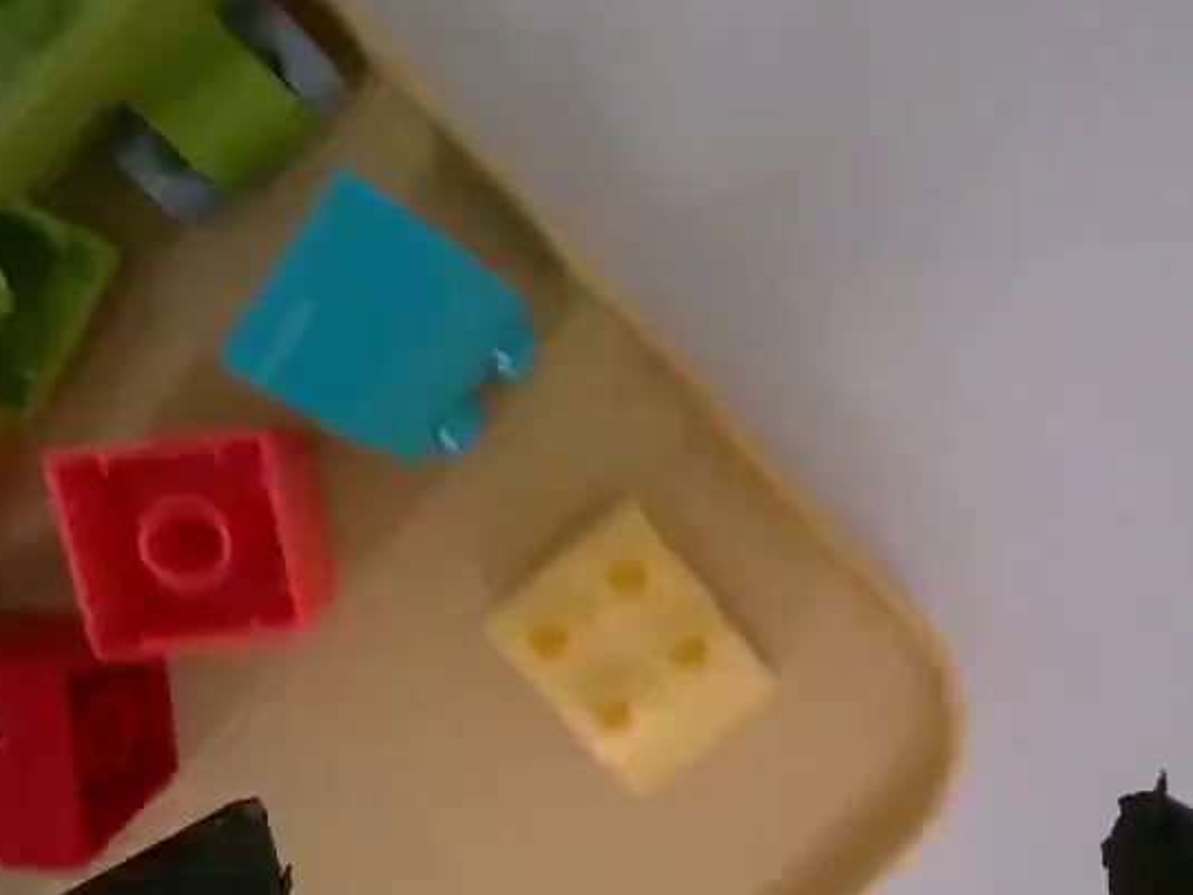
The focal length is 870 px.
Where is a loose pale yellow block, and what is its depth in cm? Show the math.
Pixel: (631, 647)
Edges: (557, 715), (707, 591)
Size in the image = sqrt((707 - 557)^2 + (715 - 591)^2) = 195 px
Physical size: about 3.3 cm
Depth = focal length * physical size / size in the image = 870 * 3.3 / 195 = 14.7 cm
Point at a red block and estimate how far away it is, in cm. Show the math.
Pixel: (187, 548)
Edges: (174, 440), (214, 642)
Size in the image = sqrt((214 - 174)^2 + (642 - 440)^2) = 206 px
Physical size: about 3.1 cm
Depth = focal length * physical size / size in the image = 870 * 3.1 / 206 = 13.1 cm
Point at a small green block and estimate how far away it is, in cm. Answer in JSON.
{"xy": [32, 326], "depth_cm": 13.3}
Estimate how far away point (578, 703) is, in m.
0.148
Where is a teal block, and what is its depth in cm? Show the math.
Pixel: (377, 317)
Edges: (325, 428), (450, 240)
Size in the image = sqrt((450 - 325)^2 + (428 - 240)^2) = 226 px
Physical size: about 3.3 cm
Depth = focal length * physical size / size in the image = 870 * 3.3 / 226 = 12.7 cm
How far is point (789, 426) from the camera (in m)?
0.167
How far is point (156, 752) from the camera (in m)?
0.151
